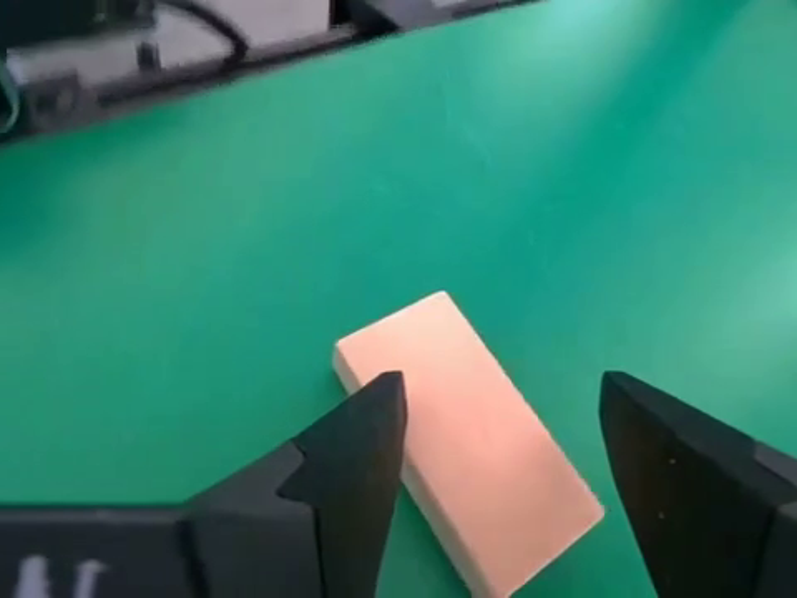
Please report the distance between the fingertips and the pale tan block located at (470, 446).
Around 1.3 cm
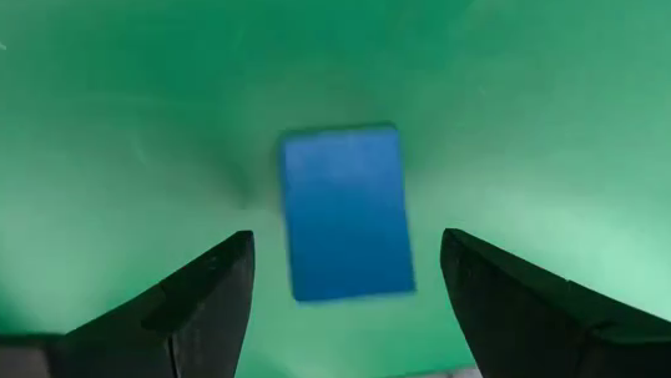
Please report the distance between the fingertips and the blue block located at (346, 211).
Around 1.9 cm
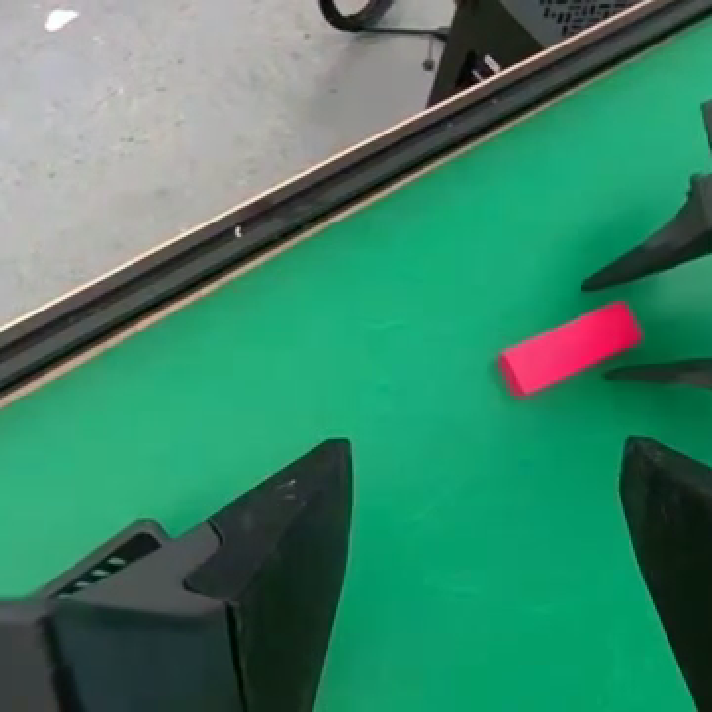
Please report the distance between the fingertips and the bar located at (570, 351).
Around 23.1 cm
